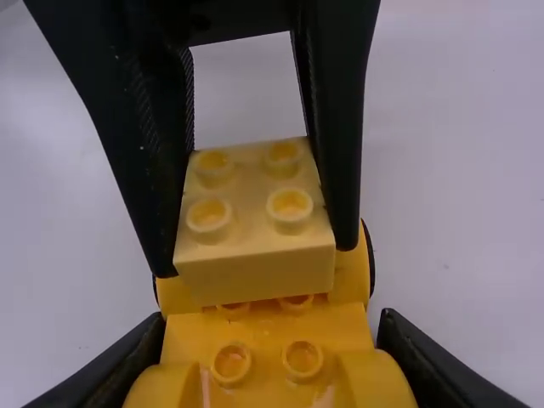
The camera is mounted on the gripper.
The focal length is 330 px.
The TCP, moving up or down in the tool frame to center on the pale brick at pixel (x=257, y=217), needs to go 0.038m up.
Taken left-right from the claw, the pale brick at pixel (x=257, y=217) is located 0.004m left.
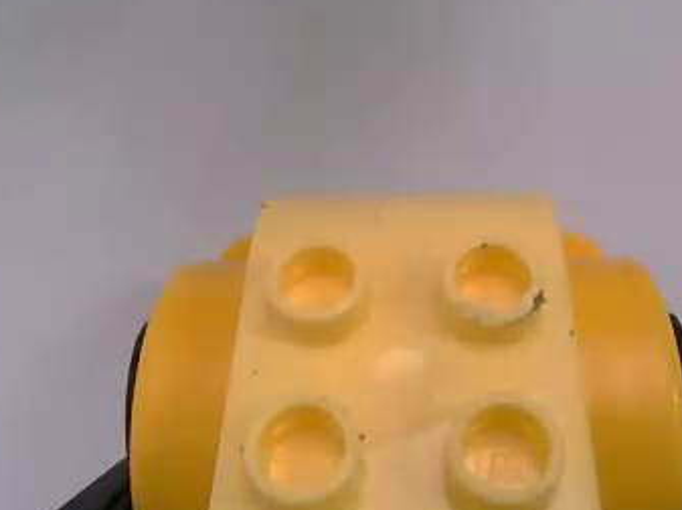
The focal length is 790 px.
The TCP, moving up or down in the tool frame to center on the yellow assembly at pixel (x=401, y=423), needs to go 0.029m up.
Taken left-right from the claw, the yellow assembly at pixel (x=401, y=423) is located 0.001m left.
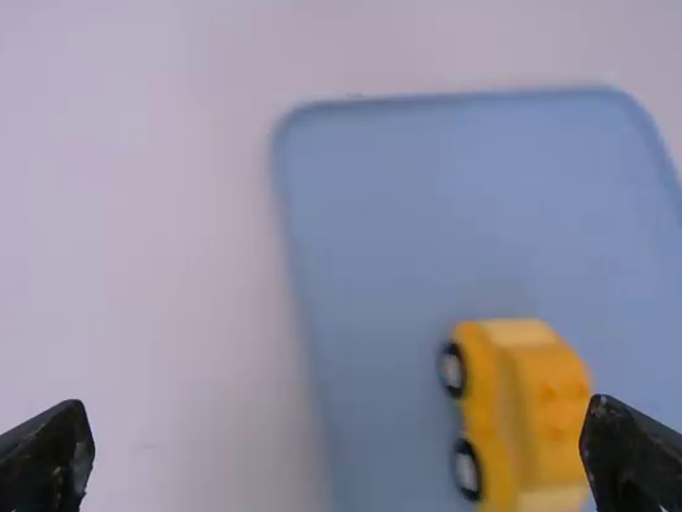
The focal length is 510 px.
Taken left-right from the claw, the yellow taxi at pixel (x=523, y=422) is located 0.081m right.
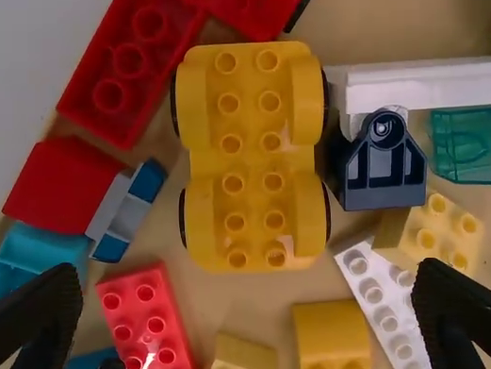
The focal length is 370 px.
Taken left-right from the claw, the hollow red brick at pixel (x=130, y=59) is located 0.048m left.
